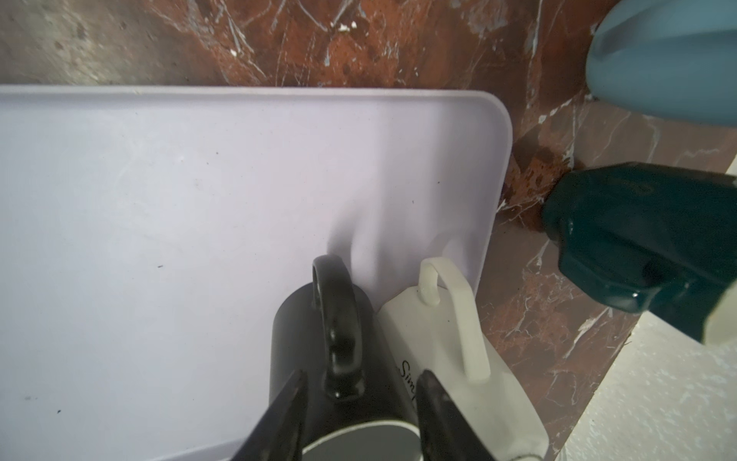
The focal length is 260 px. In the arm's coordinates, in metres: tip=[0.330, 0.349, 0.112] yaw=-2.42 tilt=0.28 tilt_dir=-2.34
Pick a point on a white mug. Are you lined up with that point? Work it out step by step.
White mug: pixel (428, 320)
Going straight down, the gripper lands at: (342, 333)
Gap right in the image ≈ 0.069 m
Gap up in the image ≈ -0.045 m, ignoring height (the point only appears above the landing spot because of the viewpoint)
Image right, in the arm's axes = (cos(yaw), sin(yaw)) = (cos(-2.42), sin(-2.42)) = (-0.751, -0.661)
Image up, in the arm's axes = (-sin(yaw), cos(yaw)) = (0.661, -0.751)
Move = gap right × image right + gap up × image up = 0.069 × (-0.751, -0.661) + (-0.045) × (0.661, -0.751) = (-0.082, -0.012) m
Target = tip + move = (0.330, 0.349) + (-0.082, -0.012) = (0.248, 0.337) m
Distance to move = √((-0.082)² + (-0.012)²) = 0.083 m
Lined up (within 0.02 m)? 0.083 ≥ 0.02, so no
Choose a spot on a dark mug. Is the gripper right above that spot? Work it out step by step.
Dark mug: pixel (328, 341)
Going straight down, the gripper lands at: (342, 333)
Gap right in the image ≈ -0.006 m
Gap up in the image ≈ -0.004 m
Image right, in the arm's axes = (cos(yaw), sin(yaw)) = (cos(-2.42), sin(-2.42)) = (-0.751, -0.661)
Image up, in the arm's axes = (-sin(yaw), cos(yaw)) = (0.661, -0.751)
Move = gap right × image right + gap up × image up = -0.006 × (-0.751, -0.661) + (-0.004) × (0.661, -0.751) = (0.002, 0.007) m
Target = tip + move = (0.330, 0.349) + (0.002, 0.007) = (0.332, 0.356) m
Distance to move = √(0.002² + 0.007²) = 0.007 m
Lined up (within 0.02 m)? 0.007 < 0.02, so yes
